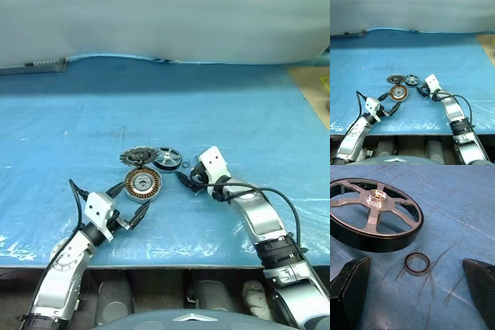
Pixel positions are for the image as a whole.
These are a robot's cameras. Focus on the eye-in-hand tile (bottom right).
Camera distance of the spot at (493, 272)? 7.5 cm
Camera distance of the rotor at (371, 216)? 8.5 cm
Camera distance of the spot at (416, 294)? 9.4 cm
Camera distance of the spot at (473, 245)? 12.8 cm
